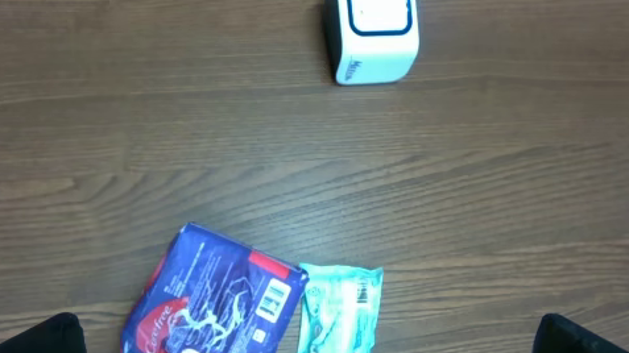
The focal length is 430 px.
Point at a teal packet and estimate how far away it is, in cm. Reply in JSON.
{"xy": [342, 299], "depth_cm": 40.0}
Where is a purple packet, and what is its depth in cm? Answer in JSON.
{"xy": [212, 311], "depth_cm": 34.3}
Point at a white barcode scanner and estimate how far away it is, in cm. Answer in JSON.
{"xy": [371, 25], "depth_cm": 45.0}
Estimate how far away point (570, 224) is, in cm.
50.1
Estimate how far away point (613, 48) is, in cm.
60.1
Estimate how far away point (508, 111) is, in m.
0.53
